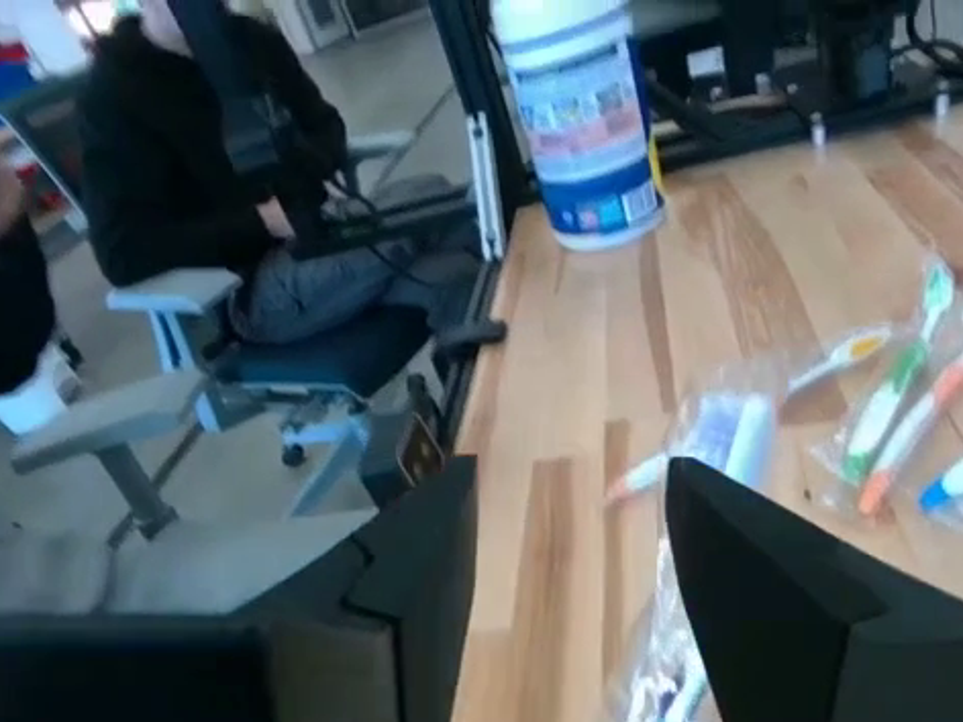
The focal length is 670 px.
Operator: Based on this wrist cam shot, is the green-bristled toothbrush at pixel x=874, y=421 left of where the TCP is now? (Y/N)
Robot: N
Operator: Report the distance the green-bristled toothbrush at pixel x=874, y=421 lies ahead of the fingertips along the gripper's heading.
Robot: 8.3 in
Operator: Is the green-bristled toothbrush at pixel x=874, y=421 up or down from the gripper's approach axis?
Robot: down
